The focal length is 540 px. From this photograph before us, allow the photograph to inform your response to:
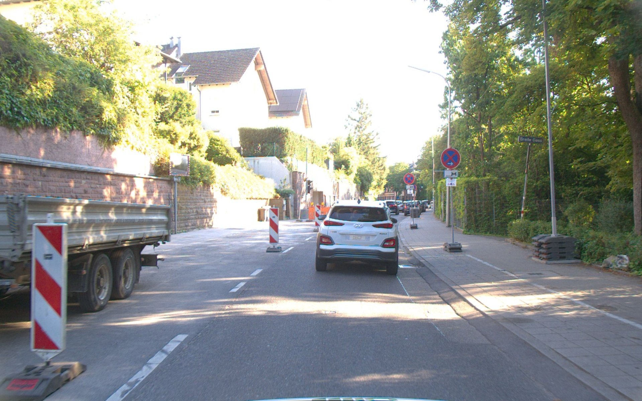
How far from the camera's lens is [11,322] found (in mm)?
6838

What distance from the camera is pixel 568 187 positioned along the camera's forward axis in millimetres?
24636

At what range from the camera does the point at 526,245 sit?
16362 millimetres

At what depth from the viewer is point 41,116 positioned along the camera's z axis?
15286 mm

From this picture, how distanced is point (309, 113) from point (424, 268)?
6452cm

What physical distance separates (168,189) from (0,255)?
61.6 feet

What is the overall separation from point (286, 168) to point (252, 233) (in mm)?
21703

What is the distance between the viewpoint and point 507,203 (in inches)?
1091

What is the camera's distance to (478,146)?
31574mm

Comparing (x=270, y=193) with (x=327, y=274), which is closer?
(x=327, y=274)

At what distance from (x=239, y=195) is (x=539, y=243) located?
23.0 m

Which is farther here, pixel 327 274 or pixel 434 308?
pixel 327 274

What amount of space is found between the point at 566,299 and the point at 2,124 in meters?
13.4

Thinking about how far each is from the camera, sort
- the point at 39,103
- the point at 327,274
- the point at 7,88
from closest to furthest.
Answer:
the point at 327,274 < the point at 7,88 < the point at 39,103

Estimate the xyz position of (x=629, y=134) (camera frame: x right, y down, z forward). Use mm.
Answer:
(7634, -1497, 13605)

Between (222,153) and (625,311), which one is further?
(222,153)

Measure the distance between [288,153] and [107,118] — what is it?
29.0 meters

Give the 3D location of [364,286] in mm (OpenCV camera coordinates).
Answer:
(721, 1583, 10084)

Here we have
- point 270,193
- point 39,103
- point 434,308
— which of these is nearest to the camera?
point 434,308

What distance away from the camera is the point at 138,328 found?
21.3 ft

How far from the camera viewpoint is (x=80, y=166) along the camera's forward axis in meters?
17.6

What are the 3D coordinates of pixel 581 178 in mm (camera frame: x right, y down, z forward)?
(13678, -952, 28915)

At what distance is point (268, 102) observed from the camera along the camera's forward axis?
57848 mm
